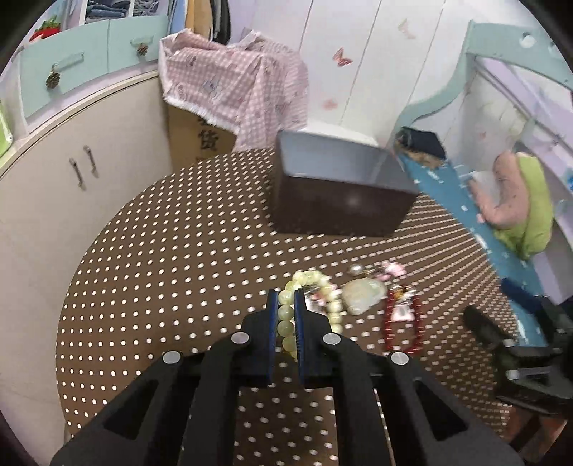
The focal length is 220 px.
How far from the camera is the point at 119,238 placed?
176mm

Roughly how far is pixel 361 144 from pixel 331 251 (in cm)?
13.9

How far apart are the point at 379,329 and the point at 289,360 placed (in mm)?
81

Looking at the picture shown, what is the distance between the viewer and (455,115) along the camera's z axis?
106.4 cm

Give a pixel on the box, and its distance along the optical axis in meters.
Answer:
(340, 193), 0.183 meters

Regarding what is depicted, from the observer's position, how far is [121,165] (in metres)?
0.629

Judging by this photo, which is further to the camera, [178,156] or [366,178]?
[178,156]

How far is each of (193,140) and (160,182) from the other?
78.8 centimetres

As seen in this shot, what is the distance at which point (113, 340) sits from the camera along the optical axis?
4.62 inches

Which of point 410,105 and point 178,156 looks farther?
point 410,105

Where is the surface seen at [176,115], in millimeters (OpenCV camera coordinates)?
(-494, -550, 779)

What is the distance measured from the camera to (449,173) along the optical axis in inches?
47.86

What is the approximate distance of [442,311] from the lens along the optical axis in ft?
0.605

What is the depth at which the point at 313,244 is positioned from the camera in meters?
0.215

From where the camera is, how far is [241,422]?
105mm

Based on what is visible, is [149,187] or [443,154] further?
[443,154]

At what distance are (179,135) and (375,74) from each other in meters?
1.244

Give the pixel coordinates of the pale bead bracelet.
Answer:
[286,324]

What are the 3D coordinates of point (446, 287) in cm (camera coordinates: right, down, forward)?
(18.6, 5.5, 20.7)
